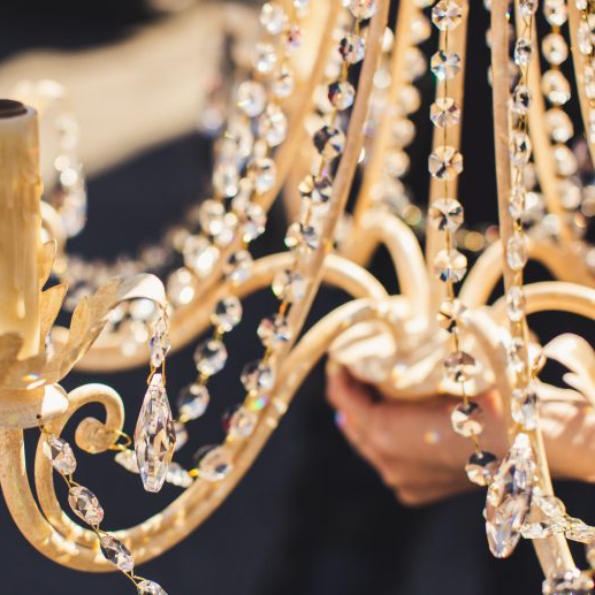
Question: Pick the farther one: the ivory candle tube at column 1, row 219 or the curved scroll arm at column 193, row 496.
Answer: the curved scroll arm

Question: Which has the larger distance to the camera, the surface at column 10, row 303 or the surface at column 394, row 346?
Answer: the surface at column 394, row 346

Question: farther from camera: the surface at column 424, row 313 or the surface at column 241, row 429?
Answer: the surface at column 424, row 313

